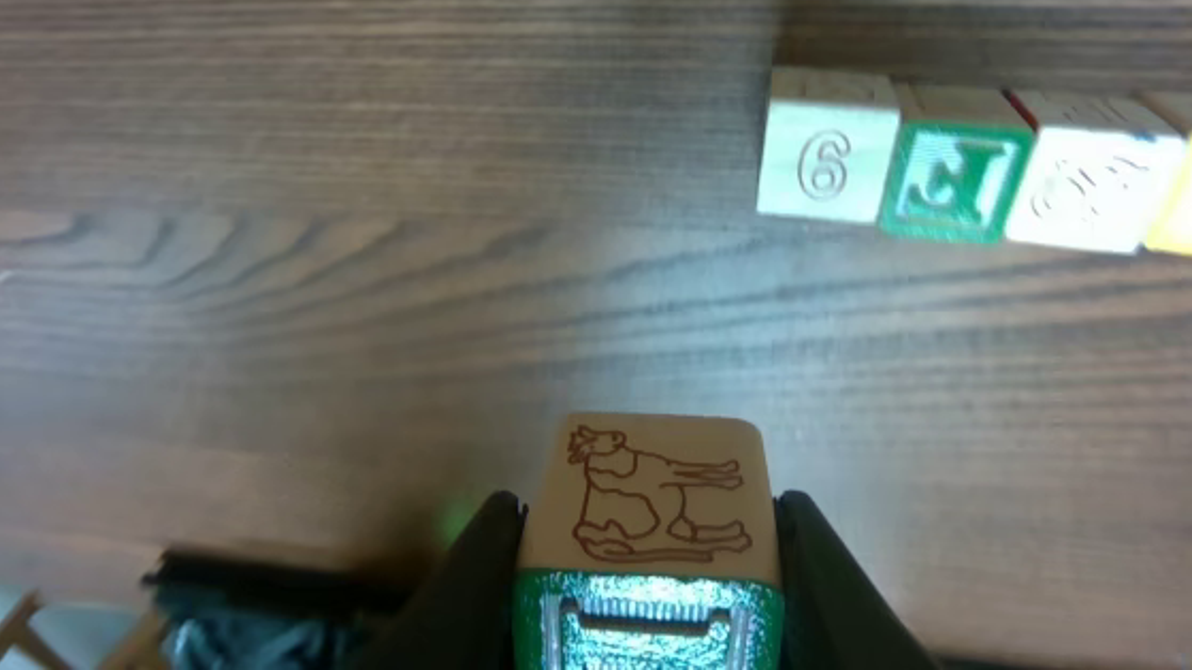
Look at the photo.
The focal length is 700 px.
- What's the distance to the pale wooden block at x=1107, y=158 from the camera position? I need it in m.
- 0.154m
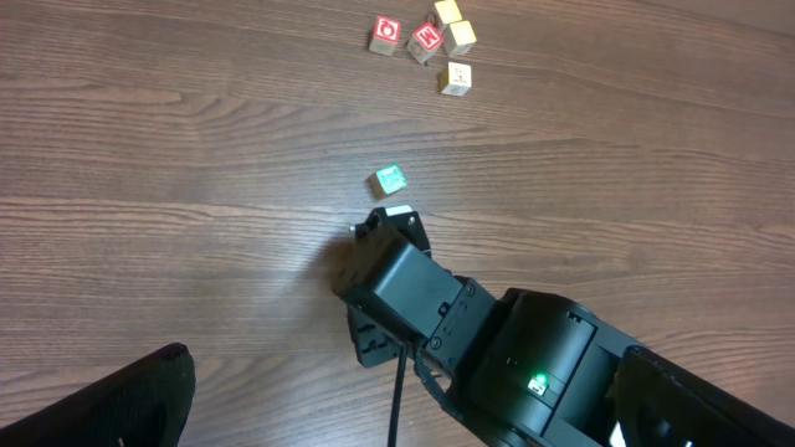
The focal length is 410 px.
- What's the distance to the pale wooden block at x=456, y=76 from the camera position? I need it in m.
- 0.503m
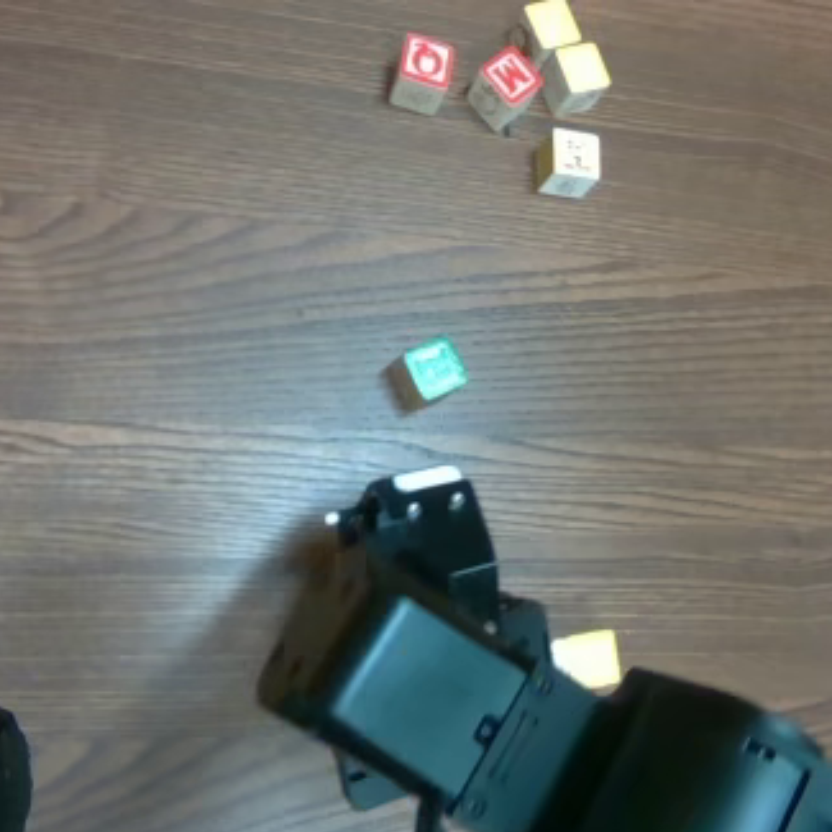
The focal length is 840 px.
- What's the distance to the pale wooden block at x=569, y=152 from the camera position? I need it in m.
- 0.504m
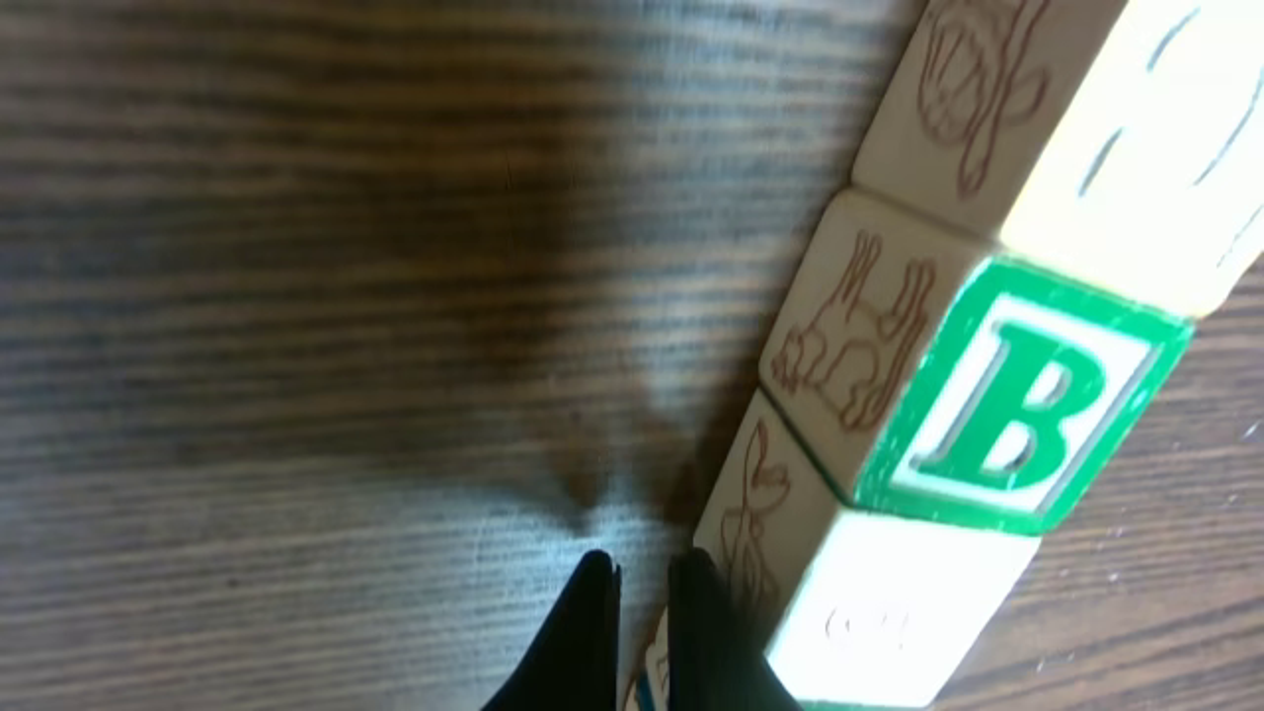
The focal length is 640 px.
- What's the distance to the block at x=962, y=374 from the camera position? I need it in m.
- 0.064m
